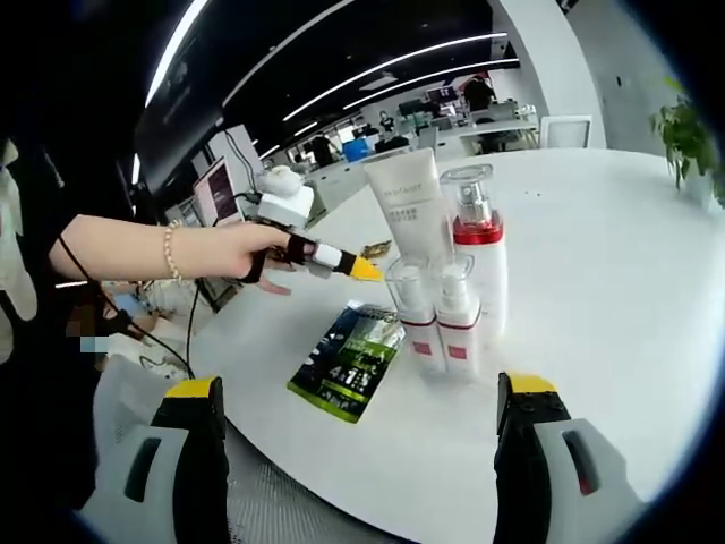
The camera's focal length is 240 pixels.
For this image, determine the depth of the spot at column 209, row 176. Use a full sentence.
Seen from the camera, the spot at column 209, row 176 lies at a depth of 68.2 cm.
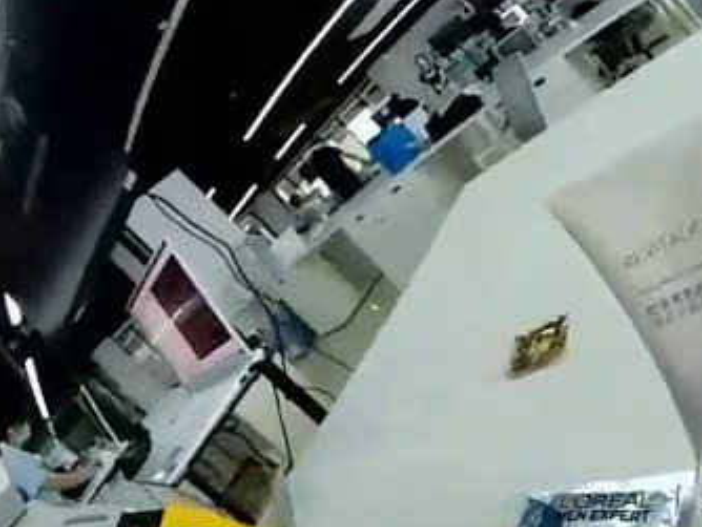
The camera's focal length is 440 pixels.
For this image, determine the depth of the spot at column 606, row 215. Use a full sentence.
Seen from the camera, the spot at column 606, row 215 lies at a depth of 11.5 cm.
